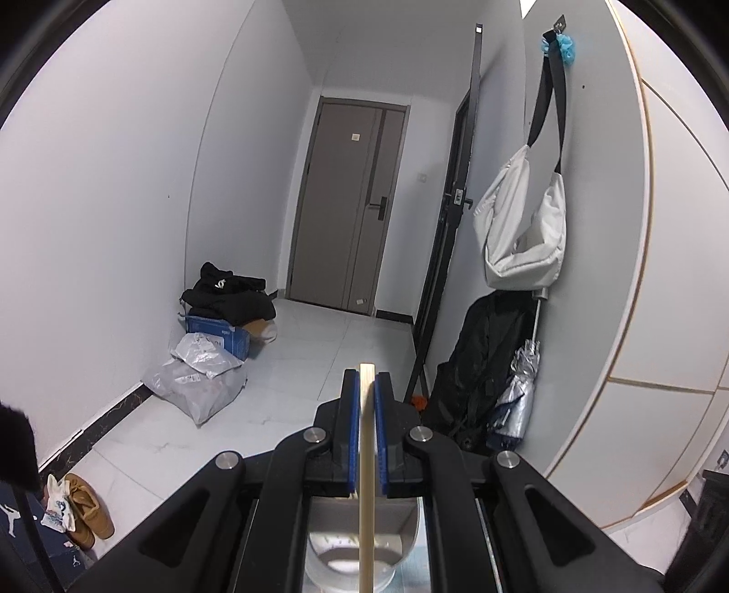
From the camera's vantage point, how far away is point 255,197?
5.687ft

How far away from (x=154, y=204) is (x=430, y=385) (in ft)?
4.973

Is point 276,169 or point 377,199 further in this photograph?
point 377,199

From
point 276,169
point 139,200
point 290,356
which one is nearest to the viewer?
point 139,200

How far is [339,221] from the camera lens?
244.3 cm

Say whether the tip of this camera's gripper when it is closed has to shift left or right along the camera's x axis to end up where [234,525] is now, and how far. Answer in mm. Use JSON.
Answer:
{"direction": "left", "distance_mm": 31}

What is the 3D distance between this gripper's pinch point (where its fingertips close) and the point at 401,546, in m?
0.226

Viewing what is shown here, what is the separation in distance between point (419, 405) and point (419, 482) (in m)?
1.252

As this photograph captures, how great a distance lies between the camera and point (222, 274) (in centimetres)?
141.1

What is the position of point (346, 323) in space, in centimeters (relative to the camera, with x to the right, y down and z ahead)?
(-13.8, 10.0, 236.3)

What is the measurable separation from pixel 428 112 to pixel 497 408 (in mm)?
2557

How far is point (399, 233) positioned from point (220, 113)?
5.814 ft

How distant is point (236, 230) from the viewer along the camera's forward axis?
1.592m

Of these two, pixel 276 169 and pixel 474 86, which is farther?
pixel 276 169

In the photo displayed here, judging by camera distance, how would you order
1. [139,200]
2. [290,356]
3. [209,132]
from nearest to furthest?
[139,200] < [209,132] < [290,356]

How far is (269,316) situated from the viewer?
1551mm

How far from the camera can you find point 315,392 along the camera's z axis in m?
1.337

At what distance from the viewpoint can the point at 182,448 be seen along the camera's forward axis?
772 millimetres

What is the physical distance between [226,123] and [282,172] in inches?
38.13

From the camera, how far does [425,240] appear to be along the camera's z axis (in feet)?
7.889

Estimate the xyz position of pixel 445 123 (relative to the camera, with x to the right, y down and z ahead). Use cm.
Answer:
(74.3, -170.4, 205.2)

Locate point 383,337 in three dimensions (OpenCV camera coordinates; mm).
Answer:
(162, 205, 2210)

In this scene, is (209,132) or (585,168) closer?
(585,168)

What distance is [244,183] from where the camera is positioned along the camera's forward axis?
5.030 ft

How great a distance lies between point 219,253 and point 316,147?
4.816ft

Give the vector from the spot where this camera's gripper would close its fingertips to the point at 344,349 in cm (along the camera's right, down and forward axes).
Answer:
(-12.8, 21.7, 174.7)

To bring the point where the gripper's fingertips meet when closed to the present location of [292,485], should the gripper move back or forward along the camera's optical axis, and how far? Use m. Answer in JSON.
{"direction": "back", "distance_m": 0.073}
